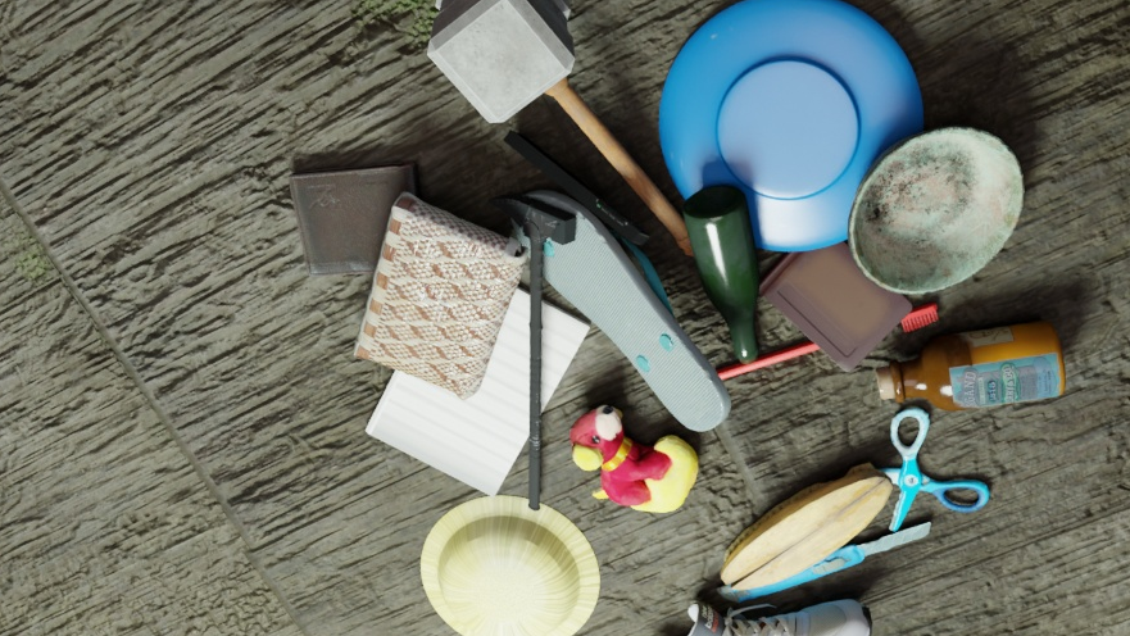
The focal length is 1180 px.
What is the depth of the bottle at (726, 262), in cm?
104.0
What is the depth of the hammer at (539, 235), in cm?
108.8
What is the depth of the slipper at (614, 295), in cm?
102.9
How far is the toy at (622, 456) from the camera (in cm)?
111.8
